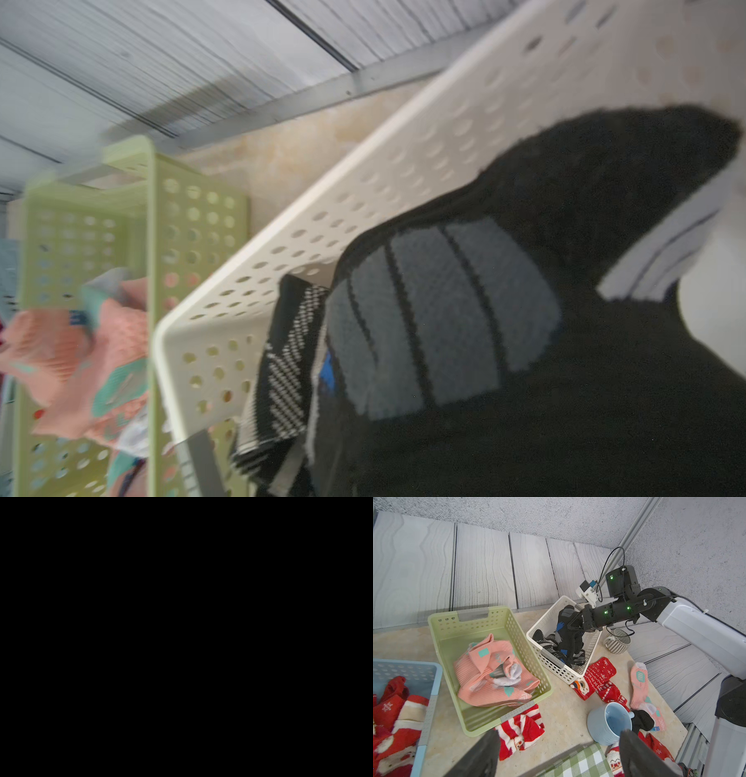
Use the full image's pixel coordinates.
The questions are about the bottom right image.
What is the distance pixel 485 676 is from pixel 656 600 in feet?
1.38

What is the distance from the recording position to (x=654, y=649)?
2.362ft

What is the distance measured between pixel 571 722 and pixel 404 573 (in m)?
0.54

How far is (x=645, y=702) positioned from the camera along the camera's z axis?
1.911ft

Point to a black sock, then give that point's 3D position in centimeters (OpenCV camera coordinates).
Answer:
[571, 640], at (3.6, 1.3, 50.0)

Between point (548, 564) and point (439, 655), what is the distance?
1.441 feet

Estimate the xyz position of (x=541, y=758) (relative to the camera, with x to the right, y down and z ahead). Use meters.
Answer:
(-0.043, 0.277, 0.364)

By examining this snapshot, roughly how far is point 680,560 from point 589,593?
1.335ft

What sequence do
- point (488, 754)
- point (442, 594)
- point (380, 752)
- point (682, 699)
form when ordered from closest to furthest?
1. point (488, 754)
2. point (380, 752)
3. point (442, 594)
4. point (682, 699)

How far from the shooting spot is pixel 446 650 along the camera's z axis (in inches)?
16.16

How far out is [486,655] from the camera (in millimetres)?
360

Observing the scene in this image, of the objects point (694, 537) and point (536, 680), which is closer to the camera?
point (536, 680)

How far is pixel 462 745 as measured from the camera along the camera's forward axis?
31.9 cm

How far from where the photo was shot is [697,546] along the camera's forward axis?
0.56 meters

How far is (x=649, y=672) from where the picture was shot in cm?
75.4

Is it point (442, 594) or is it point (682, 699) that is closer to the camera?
point (442, 594)

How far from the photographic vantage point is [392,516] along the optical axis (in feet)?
0.96

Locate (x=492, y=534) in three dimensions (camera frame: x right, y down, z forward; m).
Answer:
(-0.172, -0.245, 0.408)
